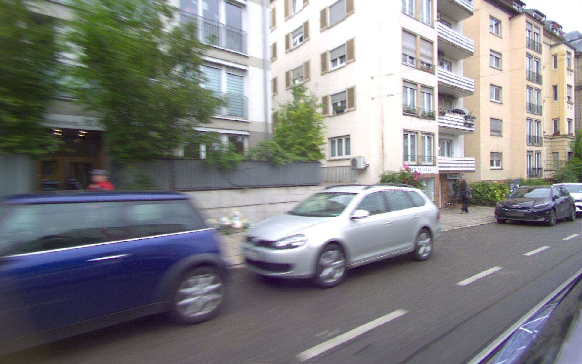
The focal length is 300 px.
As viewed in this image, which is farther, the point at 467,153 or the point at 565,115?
the point at 565,115

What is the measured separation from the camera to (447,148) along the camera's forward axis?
2182 centimetres

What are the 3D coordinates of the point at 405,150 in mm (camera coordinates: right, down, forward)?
(6824, -1568, 17378)

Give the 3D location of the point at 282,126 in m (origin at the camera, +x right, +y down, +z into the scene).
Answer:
(-0.23, -2.34, 14.18)

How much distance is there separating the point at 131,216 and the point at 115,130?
17.2 feet

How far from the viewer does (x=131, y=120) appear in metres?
8.26

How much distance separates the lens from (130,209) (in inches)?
120

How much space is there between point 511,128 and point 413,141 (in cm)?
1610

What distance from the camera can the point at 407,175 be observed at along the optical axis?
14763 mm

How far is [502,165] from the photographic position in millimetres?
26706

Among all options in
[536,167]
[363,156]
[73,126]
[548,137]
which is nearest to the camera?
[73,126]

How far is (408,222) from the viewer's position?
5583 mm

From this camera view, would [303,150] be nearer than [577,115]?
Yes

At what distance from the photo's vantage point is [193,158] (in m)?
8.56

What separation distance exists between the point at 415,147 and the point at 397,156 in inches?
77.7

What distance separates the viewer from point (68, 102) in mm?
9305

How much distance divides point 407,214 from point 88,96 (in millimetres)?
9752

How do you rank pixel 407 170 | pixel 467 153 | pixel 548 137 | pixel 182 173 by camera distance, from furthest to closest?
pixel 548 137, pixel 467 153, pixel 407 170, pixel 182 173

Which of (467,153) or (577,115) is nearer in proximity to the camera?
(467,153)

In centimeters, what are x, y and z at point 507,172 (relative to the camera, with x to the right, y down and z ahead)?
(1975, -52, 2695)

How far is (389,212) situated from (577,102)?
4157 centimetres

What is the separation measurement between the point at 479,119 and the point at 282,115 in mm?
19752

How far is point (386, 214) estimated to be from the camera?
17.3ft
